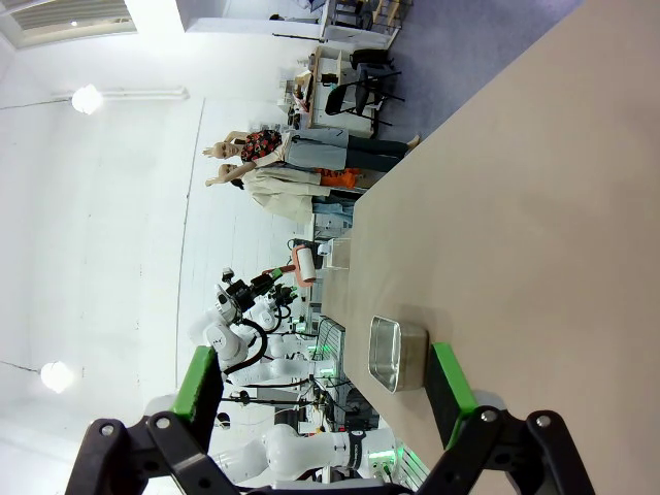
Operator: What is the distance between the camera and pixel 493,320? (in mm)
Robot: 437 millimetres
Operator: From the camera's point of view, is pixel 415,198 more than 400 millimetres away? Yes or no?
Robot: yes
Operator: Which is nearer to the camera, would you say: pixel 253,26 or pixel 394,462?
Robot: pixel 394,462
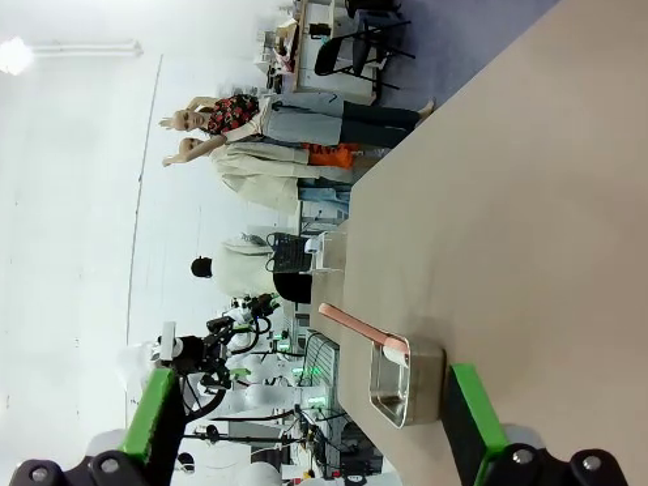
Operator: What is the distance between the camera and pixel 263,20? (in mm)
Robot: 3929 millimetres
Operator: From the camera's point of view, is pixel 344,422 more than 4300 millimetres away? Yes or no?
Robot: no
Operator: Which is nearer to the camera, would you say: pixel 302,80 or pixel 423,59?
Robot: pixel 423,59
